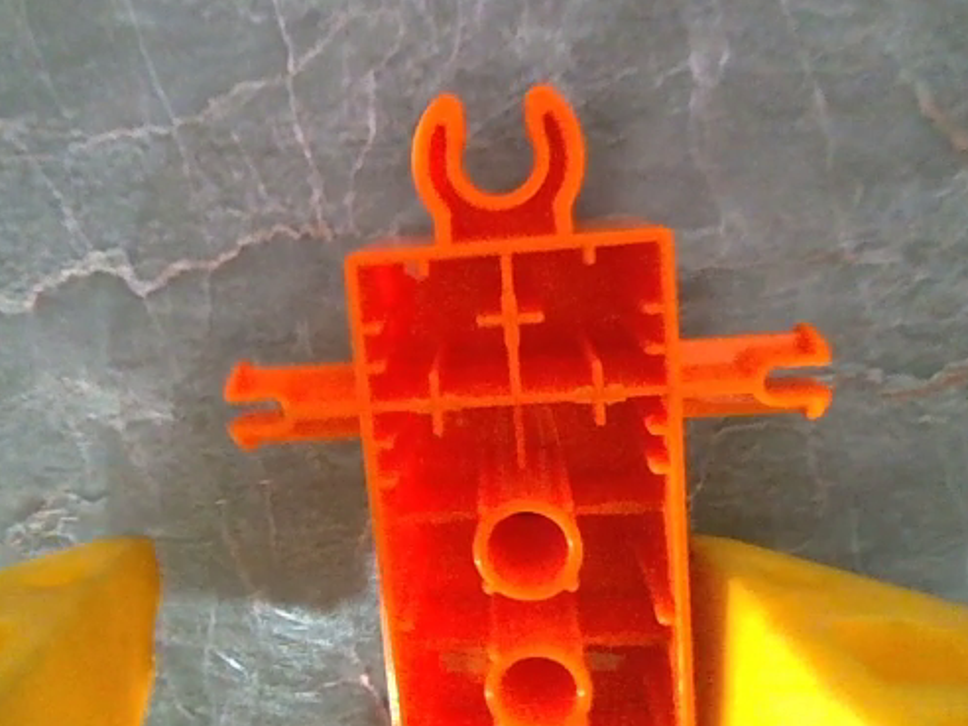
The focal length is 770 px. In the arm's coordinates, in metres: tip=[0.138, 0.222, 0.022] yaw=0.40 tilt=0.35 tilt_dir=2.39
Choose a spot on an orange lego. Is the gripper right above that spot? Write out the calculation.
Orange lego: pixel (518, 390)
Spot straight below the gripper: (418, 574)
Gap right in the picture: about 0.012 m
Gap up in the picture: about 0.026 m
Picture right, in the arm's axes = (cos(yaw), sin(yaw)) = (cos(0.40), sin(0.40)) = (0.921, 0.389)
Picture up, in the arm's axes = (-sin(yaw), cos(yaw)) = (-0.389, 0.921)
Move = gap right * picture right + gap up * picture up = 0.012 * (0.921, 0.389) + 0.026 * (-0.389, 0.921) = (0.001, 0.029) m
Target = tip + move = (0.138, 0.222) + (0.001, 0.029) = (0.139, 0.251) m
Distance to move = sqrt(0.001^2 + 0.029^2) = 0.029 m
Lined up (within 0.02 m)? 0.029 >= 0.02, so no
